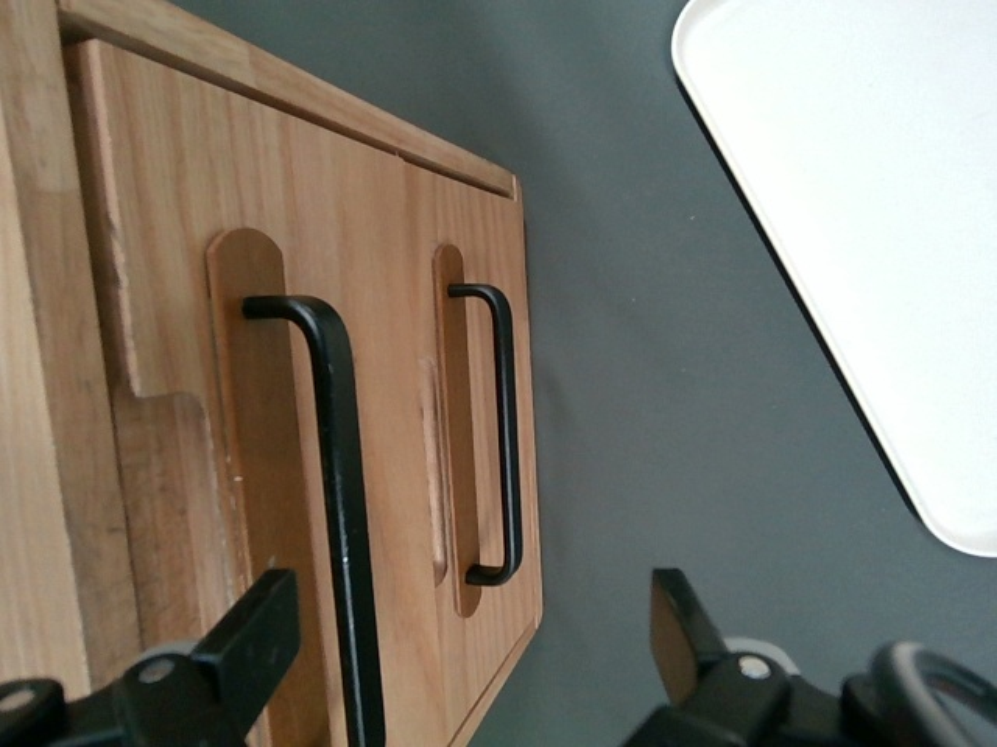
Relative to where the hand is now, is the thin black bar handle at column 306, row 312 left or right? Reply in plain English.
It's left for the thin black bar handle at column 306, row 312.
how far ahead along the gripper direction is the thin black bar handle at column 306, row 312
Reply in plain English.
Roughly 3.1 cm.
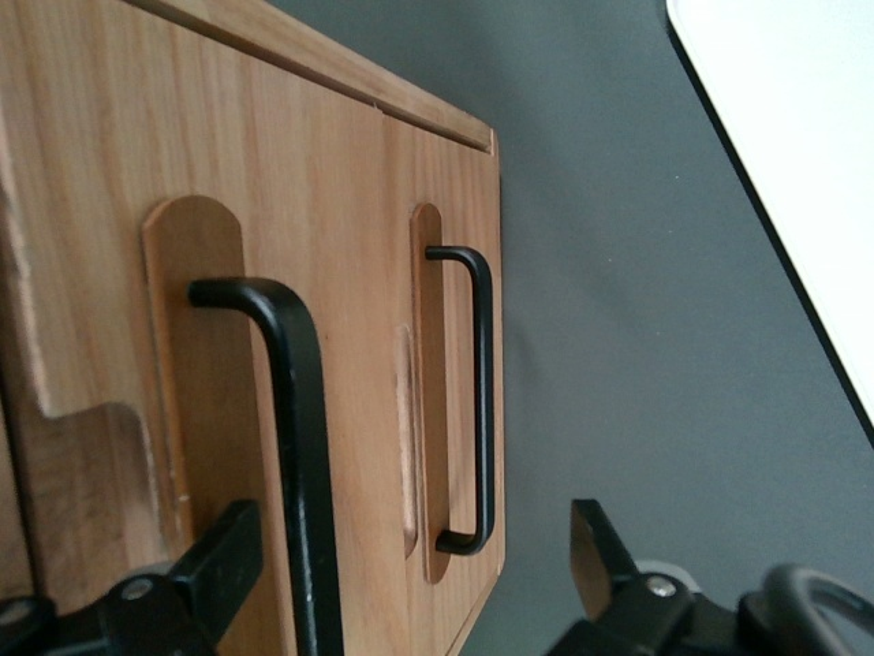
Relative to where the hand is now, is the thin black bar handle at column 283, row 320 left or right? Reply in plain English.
It's left for the thin black bar handle at column 283, row 320.
